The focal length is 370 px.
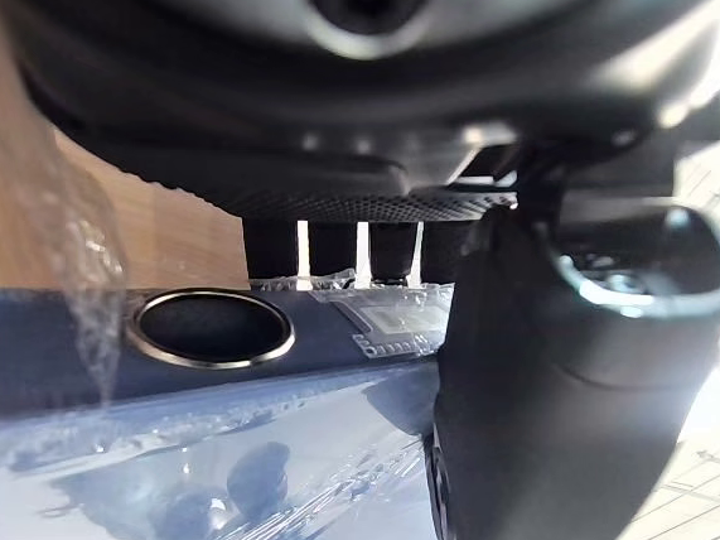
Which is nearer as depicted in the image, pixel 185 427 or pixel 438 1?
pixel 438 1

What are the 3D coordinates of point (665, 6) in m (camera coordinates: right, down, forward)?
(0.030, -0.026, 0.038)

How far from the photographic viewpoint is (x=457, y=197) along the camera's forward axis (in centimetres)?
7.6

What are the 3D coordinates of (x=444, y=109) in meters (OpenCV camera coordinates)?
(0.010, -0.019, 0.047)

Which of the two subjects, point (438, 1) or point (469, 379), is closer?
point (438, 1)

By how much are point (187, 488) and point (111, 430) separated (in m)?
0.020

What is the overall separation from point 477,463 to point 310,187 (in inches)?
2.17

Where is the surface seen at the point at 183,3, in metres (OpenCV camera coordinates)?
(-0.018, -0.027, 0.040)

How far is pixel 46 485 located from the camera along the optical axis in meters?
0.059

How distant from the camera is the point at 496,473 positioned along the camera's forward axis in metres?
0.059

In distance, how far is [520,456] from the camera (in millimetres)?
55

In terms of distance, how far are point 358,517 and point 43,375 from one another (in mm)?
77

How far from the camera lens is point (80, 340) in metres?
0.069

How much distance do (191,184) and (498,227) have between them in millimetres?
48

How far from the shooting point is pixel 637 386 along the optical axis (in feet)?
0.152

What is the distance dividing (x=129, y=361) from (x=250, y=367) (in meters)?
0.021

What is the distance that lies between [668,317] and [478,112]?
33 millimetres

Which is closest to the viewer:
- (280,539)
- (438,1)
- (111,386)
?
(438,1)

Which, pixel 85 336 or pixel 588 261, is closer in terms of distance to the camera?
pixel 588 261

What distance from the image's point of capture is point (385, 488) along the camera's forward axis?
3.53 inches

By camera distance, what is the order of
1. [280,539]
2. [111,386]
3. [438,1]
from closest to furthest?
[438,1] < [111,386] < [280,539]

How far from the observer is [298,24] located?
1.65 inches

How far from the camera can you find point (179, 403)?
0.203 ft
